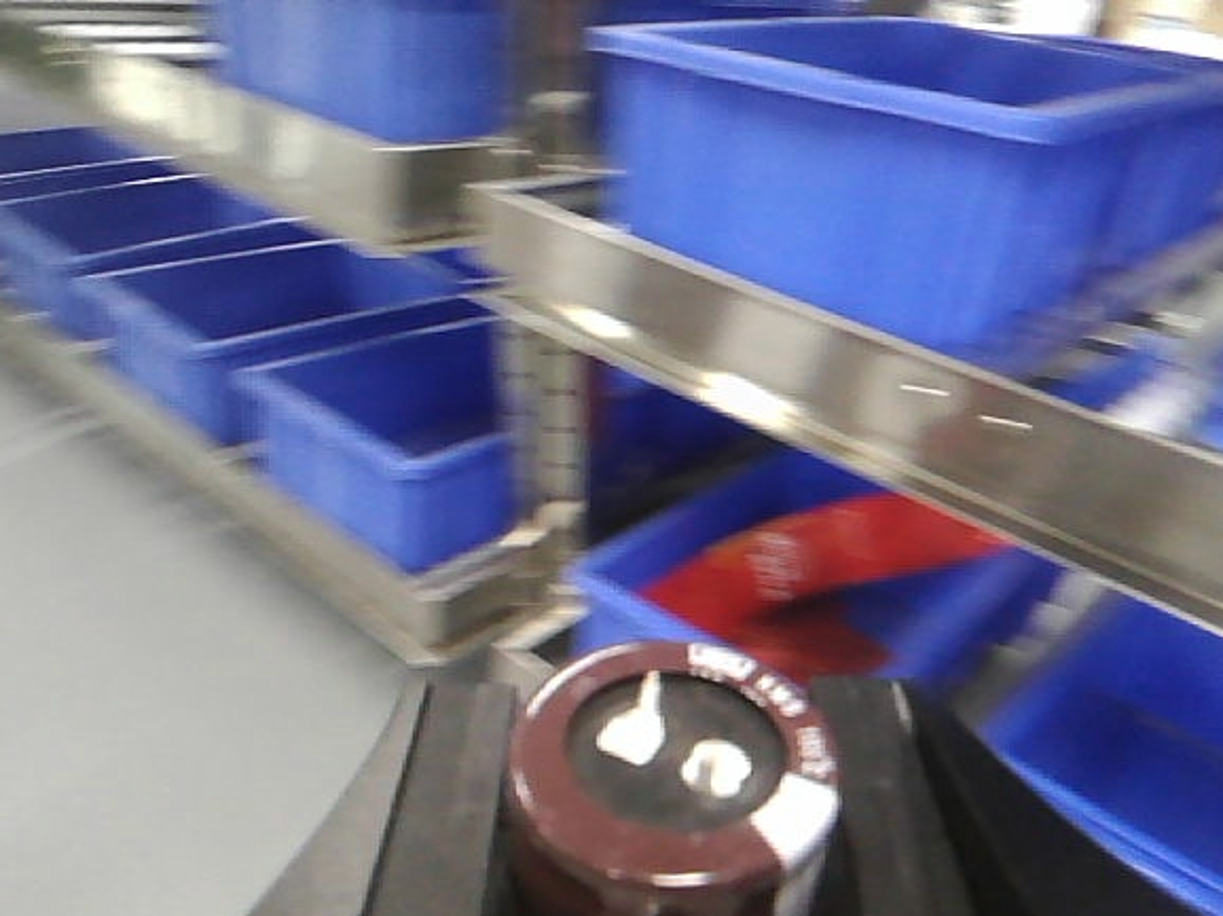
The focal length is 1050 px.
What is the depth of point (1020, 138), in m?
0.623
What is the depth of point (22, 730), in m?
1.512
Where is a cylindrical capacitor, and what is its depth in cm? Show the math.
Position in the image: (676, 798)
Edge pixels: (515, 829), (830, 829)
Span in pixels = 830 - 515 = 315 px
Real span ≈ 2.8 cm
Distance from the camera = focal length · real span / span in pixels = 1050 · 2.8 / 315 = 9.3 cm
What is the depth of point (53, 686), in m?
1.585
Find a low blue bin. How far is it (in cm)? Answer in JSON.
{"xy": [318, 286], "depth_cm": 176.8}
